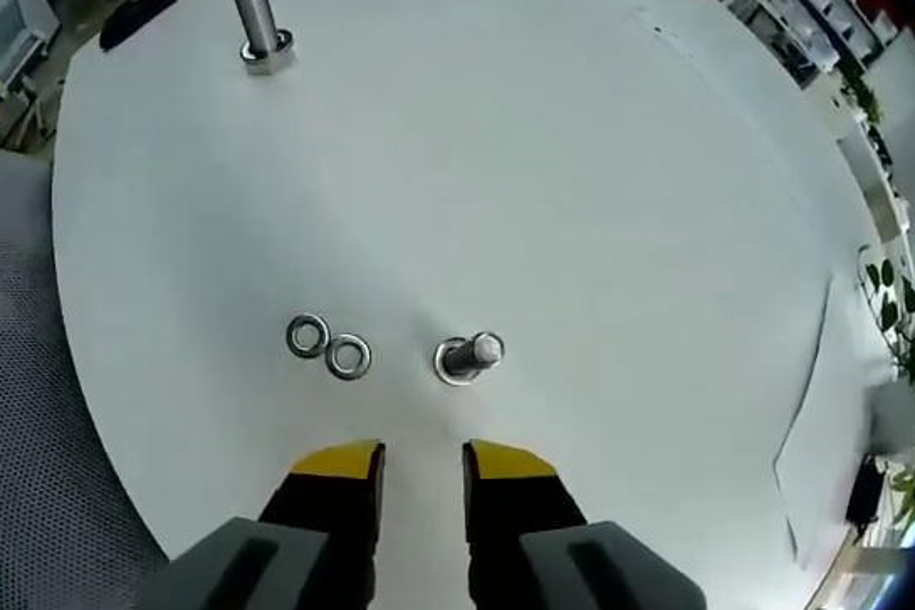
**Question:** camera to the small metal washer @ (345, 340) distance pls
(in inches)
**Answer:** 5.9 in.

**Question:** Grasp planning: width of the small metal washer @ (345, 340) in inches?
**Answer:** 0.8 in.

